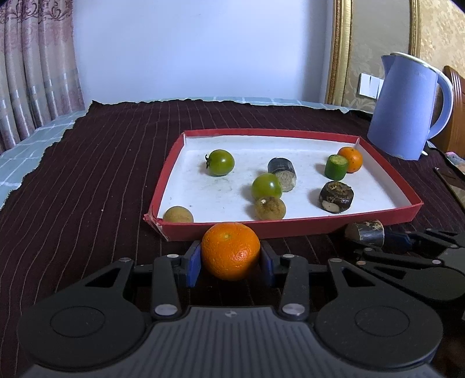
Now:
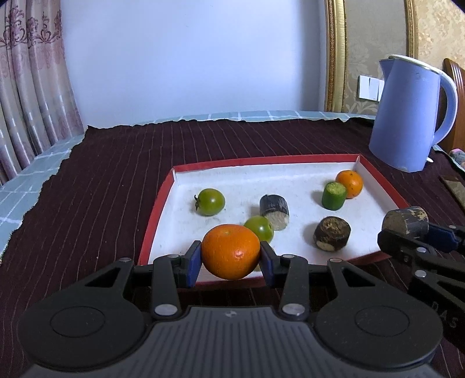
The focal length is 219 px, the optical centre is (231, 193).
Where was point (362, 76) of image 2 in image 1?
[363, 73]
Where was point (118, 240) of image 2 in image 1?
[125, 195]
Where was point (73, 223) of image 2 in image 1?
[77, 182]
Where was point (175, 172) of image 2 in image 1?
[185, 136]
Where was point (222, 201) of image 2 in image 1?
[232, 162]
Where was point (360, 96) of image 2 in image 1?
[360, 93]
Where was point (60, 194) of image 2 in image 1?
[64, 158]
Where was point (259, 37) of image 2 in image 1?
[267, 30]
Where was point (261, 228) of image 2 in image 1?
[271, 184]
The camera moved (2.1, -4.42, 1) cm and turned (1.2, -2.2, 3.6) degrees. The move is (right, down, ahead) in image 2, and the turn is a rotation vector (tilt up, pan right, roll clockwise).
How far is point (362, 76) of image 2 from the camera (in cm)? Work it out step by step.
In image 1: (363, 73)
Lens distortion: too large to triangulate
Depth ≈ 60.7 cm
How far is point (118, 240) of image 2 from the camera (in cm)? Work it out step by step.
In image 1: (125, 195)
Lens distortion: too large to triangulate
Depth ≈ 25.1 cm
